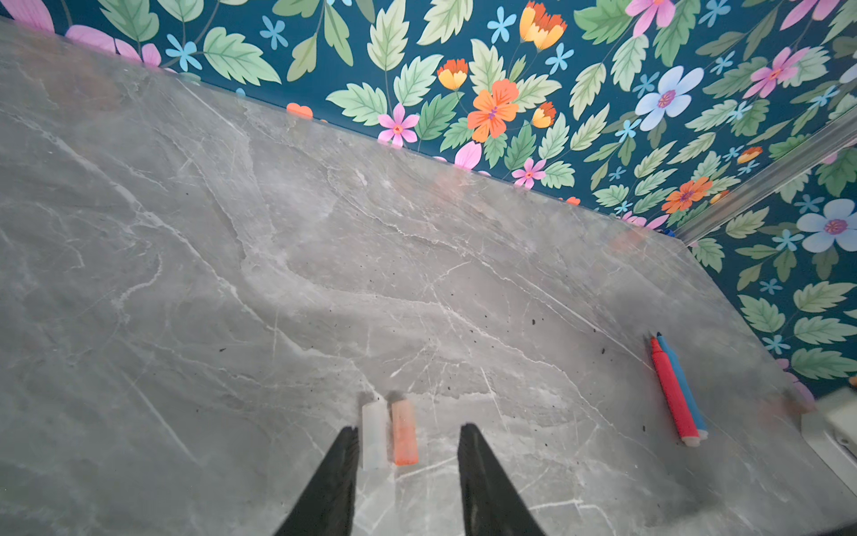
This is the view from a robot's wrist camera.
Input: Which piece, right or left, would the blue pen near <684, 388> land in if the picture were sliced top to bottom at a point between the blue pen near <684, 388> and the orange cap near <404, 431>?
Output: Right.
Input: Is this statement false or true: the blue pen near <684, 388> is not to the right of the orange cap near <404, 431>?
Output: False.
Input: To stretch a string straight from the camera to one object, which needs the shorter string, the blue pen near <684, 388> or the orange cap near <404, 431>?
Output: The orange cap.
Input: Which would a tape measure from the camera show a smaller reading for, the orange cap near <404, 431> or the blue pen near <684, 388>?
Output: The orange cap.
